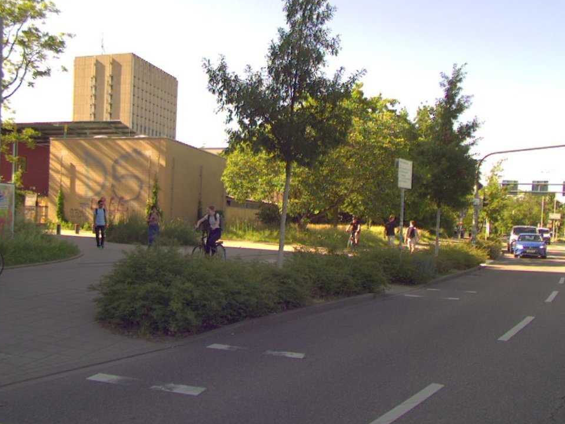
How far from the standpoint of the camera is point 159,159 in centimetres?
3486

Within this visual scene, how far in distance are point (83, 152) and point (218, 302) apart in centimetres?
3113

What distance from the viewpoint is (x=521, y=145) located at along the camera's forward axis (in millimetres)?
29677

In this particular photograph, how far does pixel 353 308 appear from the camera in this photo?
1090 cm

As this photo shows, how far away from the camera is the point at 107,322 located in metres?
7.85

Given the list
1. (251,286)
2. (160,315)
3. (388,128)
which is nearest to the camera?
(160,315)

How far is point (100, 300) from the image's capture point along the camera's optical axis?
27.3ft

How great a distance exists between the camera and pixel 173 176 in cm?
3580

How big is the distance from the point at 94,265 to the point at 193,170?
998 inches

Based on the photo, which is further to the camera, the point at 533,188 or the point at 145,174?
the point at 533,188

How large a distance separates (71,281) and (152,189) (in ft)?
79.1

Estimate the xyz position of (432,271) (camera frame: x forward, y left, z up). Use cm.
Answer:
(1655, -405, -158)

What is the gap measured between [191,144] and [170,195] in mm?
4523

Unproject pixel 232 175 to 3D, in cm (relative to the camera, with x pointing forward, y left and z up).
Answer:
(3129, 273, 188)

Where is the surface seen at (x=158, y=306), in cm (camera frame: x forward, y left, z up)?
(748, 163, -119)

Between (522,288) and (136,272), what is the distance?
11669 mm

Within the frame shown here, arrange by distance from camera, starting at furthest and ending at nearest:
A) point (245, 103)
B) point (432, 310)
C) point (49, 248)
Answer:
point (49, 248) > point (432, 310) > point (245, 103)

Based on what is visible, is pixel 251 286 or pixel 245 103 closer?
pixel 251 286

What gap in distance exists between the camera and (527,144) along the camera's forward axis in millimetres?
29597

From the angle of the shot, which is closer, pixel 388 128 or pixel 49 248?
pixel 49 248

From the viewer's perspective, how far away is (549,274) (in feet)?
71.6

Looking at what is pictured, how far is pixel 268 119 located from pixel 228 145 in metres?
1.58

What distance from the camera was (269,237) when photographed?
33143 millimetres
